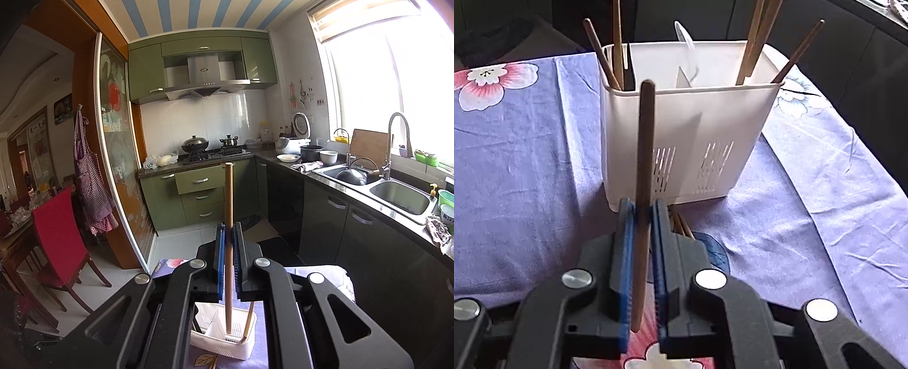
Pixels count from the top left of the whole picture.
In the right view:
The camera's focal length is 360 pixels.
**Question:** Estimate depth: the white plastic utensil holder at pixel column 691, row 126.
**Answer:** 26.9cm

**Question:** Estimate depth: the purple flowered tablecloth at pixel column 505, row 183.
**Answer:** 34.4cm

**Question:** Estimate depth: the dark wooden chopstick at pixel column 645, row 160.
**Answer:** 12.0cm

**Question:** Estimate depth: the spot at column 545, row 17.
**Answer:** 165.9cm

**Question:** Estimate depth: the spot at column 872, row 161.
**Answer:** 46.1cm

**Question:** Estimate depth: the spot at column 886, row 21.
**Answer:** 67.5cm

